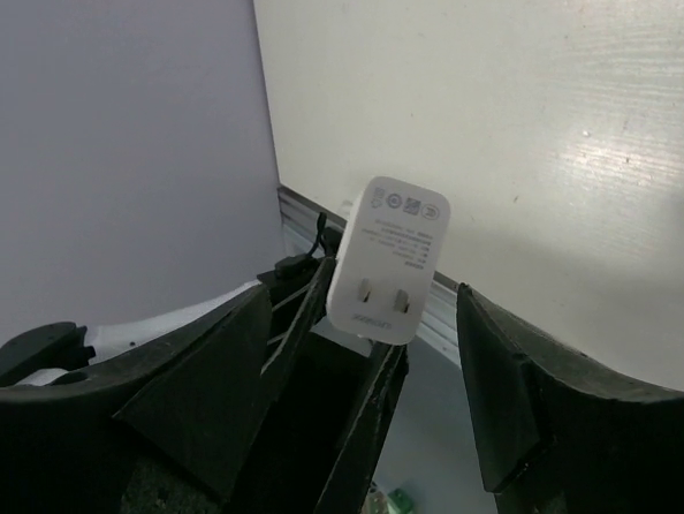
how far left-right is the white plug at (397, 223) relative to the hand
right by 1.2cm
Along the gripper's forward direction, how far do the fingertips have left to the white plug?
around 2.1cm
